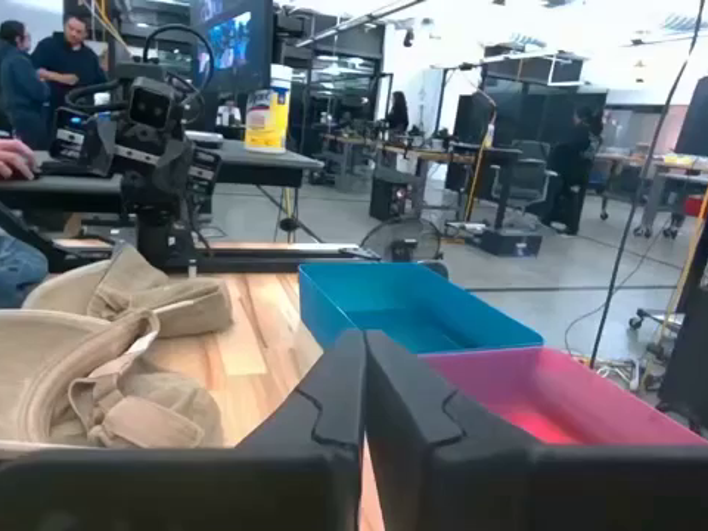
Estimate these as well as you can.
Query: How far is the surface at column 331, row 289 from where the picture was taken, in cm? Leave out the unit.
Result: 63.7
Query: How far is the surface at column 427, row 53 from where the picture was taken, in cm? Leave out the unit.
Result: 569.2
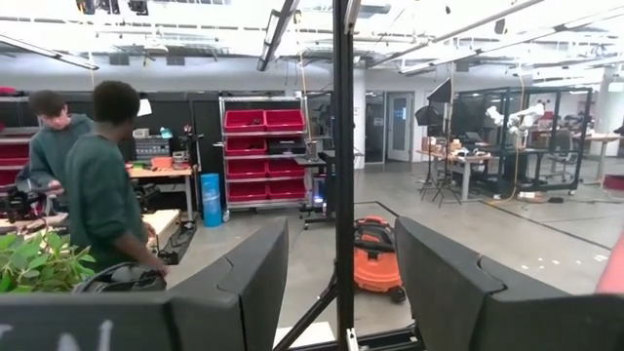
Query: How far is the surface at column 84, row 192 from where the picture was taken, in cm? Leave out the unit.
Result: 135.1
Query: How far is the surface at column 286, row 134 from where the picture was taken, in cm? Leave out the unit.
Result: 562.7
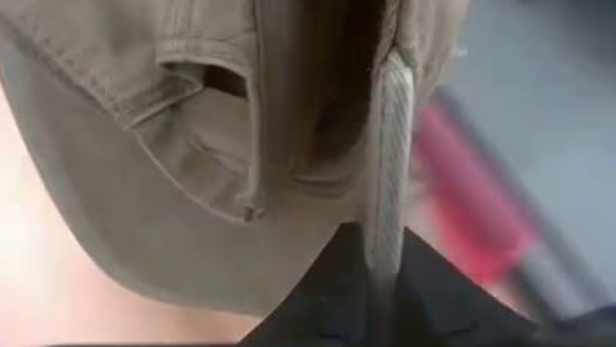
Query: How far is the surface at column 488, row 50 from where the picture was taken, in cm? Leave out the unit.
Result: 202.5
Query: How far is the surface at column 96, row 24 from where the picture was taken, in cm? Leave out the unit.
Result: 15.8
